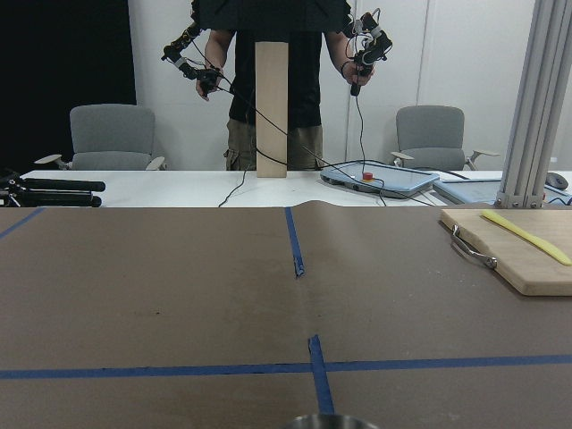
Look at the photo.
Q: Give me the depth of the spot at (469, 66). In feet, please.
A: 8.3
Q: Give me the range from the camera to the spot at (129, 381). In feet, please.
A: 1.0
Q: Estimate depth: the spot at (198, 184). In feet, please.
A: 4.0
